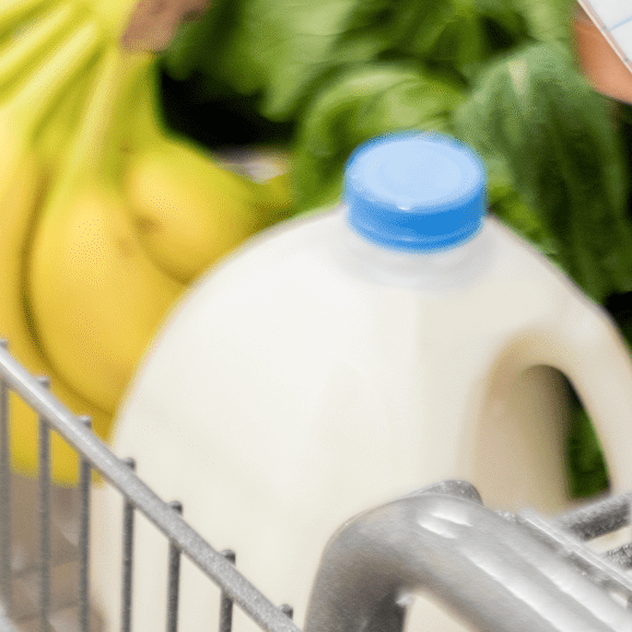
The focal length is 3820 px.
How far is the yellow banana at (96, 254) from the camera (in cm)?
107.5
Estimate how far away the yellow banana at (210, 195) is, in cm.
109.2
